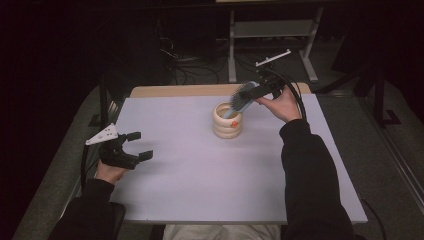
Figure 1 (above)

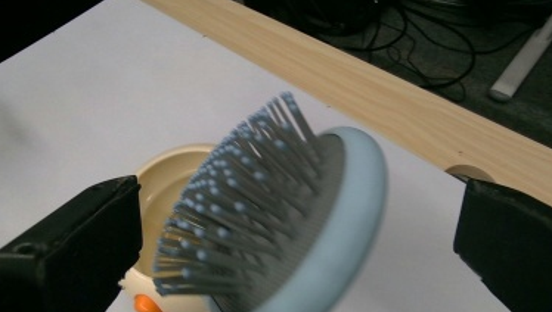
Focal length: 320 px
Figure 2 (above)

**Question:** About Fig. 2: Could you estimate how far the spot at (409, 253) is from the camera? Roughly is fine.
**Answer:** 249 millimeters.

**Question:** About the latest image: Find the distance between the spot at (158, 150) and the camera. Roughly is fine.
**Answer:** 324 millimeters.

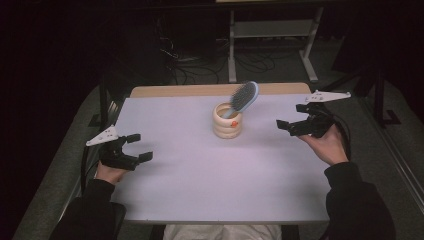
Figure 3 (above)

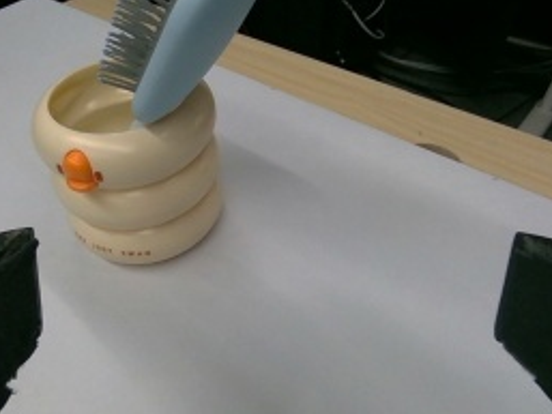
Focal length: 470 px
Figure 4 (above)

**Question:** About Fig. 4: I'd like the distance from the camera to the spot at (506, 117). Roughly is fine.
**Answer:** 1560 millimeters.

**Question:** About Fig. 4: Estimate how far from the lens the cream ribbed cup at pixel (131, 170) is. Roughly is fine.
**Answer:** 229 millimeters.

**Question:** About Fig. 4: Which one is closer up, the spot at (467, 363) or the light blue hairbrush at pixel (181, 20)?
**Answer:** The light blue hairbrush at pixel (181, 20).

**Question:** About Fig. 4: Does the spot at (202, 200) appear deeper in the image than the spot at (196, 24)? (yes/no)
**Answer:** Yes.

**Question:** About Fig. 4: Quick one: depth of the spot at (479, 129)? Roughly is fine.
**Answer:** 426 millimeters.

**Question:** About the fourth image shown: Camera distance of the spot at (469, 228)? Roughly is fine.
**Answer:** 317 millimeters.

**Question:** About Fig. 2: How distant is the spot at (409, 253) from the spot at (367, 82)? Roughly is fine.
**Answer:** 206 millimeters.

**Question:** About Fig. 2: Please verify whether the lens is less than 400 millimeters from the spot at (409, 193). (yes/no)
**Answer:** Yes.

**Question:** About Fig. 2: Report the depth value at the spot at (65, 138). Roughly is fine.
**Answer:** 344 millimeters.

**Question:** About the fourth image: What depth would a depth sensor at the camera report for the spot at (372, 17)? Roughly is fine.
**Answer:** 1601 millimeters.

